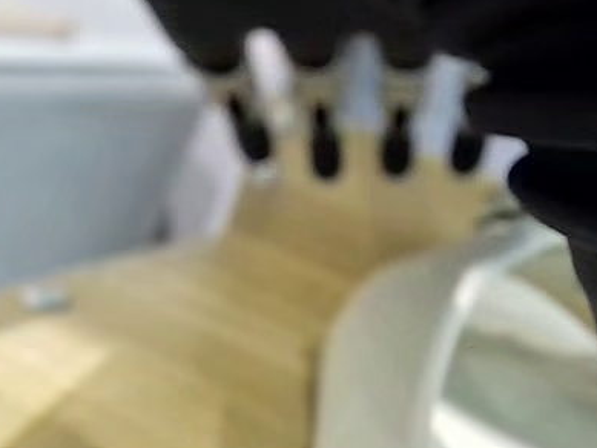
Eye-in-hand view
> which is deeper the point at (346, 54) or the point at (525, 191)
the point at (346, 54)
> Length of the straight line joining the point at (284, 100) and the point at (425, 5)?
9.5 cm
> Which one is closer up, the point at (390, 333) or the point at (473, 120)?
the point at (473, 120)
